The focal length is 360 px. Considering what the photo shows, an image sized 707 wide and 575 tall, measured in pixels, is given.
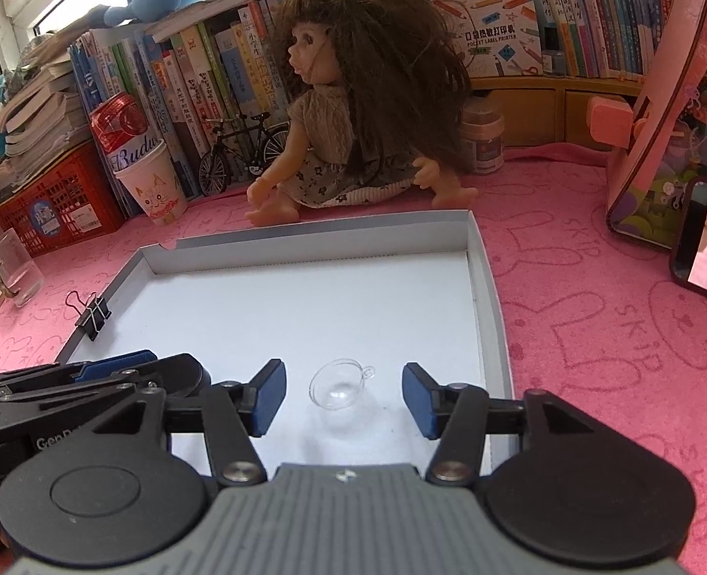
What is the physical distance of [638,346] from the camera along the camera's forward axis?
0.536 feet

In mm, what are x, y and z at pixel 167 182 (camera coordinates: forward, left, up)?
(397, 235, 131)

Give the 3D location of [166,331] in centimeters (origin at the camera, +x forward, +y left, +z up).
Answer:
(25.7, 14.8, -3.6)

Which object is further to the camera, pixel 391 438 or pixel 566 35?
pixel 566 35

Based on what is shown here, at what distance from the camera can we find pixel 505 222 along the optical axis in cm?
27.6

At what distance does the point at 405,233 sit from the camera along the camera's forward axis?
25.6 centimetres

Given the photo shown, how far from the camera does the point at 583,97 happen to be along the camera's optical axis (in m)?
0.31

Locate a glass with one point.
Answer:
(12, 268)

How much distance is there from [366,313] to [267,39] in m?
0.35

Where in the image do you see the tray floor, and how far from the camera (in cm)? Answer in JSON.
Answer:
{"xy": [304, 312], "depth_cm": 24.3}

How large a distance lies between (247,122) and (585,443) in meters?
0.47

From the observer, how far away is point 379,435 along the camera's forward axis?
168 mm

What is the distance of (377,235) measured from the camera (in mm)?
261

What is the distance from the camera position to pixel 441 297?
0.23 metres

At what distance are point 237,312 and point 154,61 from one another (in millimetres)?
377

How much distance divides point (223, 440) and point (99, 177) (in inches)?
21.47

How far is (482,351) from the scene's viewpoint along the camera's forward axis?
189mm

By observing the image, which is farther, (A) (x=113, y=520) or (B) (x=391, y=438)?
(B) (x=391, y=438)

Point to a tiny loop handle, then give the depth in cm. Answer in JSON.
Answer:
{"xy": [368, 372], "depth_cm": 19.7}

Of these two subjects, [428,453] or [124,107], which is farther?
[124,107]
